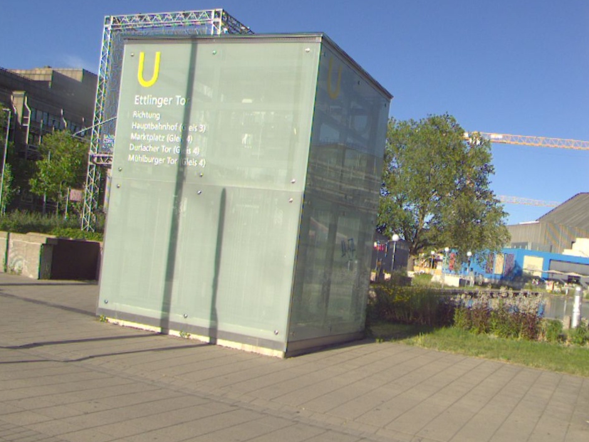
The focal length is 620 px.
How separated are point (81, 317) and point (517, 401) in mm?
6882

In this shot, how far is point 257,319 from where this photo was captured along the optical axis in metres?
8.43

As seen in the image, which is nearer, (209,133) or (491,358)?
(209,133)

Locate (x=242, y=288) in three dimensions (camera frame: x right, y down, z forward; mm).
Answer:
(-706, 893, 8573)

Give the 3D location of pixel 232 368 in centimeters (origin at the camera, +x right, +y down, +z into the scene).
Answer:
(-73, 168, 728)

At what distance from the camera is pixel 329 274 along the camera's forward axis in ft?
30.0

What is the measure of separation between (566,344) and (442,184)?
2576 inches

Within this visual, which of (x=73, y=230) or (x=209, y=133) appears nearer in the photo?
(x=209, y=133)

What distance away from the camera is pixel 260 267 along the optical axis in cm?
848

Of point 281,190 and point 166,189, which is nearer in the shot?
point 281,190

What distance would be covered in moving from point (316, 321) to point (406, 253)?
6504 centimetres

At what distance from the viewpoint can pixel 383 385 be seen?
7.04 m

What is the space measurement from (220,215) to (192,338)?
5.68 ft

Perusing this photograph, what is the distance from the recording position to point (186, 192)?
9.17 meters

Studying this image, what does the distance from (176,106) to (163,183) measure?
3.58ft

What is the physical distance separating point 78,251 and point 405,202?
65501 mm

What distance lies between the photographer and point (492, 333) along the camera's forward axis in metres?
12.9

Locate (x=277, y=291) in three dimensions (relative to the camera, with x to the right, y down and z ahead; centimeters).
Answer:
(-23, 92, 831)

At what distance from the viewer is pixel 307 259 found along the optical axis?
8.52m

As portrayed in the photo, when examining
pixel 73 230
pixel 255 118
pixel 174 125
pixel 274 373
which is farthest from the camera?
pixel 73 230

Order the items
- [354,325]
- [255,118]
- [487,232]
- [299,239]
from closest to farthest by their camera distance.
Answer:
[299,239] < [255,118] < [354,325] < [487,232]

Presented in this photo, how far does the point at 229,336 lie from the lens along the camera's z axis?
28.2 ft

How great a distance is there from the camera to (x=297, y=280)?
830 centimetres
